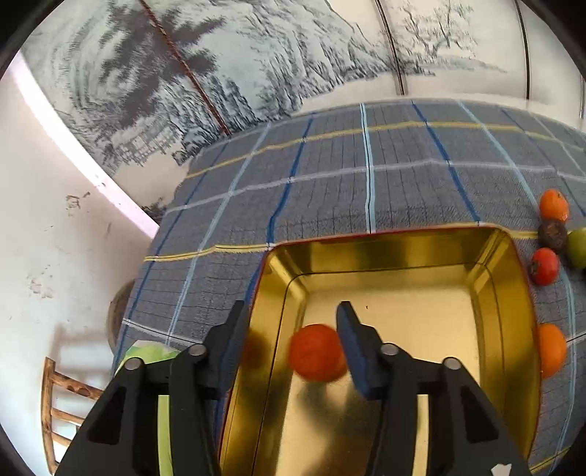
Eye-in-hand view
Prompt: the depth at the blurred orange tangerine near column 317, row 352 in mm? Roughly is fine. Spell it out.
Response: One hundred thirty millimetres.

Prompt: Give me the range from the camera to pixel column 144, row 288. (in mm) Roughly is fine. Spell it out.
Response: Two hundred seventy-nine millimetres.

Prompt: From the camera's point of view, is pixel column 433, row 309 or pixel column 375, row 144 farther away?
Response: Pixel column 375, row 144.

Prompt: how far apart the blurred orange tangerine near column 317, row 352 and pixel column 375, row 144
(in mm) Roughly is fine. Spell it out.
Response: Two hundred seventy-three millimetres.

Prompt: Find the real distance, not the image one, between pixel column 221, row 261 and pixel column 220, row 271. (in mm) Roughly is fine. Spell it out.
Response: Twelve millimetres.

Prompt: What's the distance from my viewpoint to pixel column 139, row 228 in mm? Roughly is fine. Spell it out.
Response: Eight hundred sixteen millimetres.

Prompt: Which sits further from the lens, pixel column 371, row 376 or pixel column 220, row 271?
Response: Pixel column 220, row 271.

